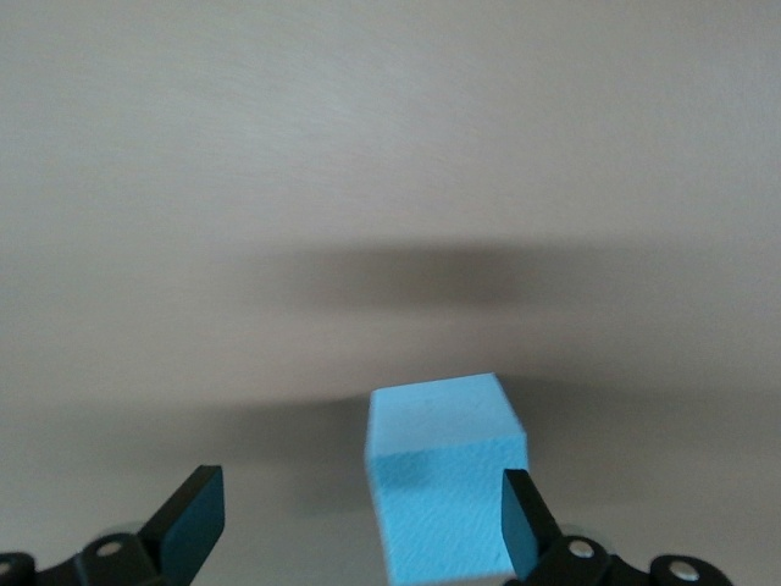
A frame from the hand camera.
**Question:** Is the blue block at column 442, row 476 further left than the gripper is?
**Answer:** no

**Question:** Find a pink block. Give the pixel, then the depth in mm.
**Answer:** I can't find the pink block in this picture.

